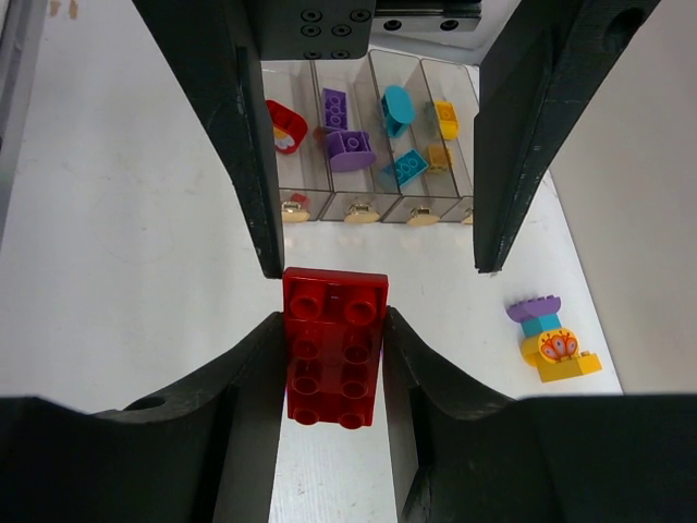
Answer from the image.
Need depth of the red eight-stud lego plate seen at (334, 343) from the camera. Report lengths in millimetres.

141 millimetres.

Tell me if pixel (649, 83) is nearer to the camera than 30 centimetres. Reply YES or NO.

NO.

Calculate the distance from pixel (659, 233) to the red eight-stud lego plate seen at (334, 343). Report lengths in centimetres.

approx 54.7 centimetres

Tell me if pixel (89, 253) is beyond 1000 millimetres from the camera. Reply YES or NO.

NO.

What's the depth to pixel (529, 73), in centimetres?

Looks like 11.2 centimetres.

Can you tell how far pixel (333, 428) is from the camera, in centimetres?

Pixel (333, 428) sits about 42.2 centimetres away.

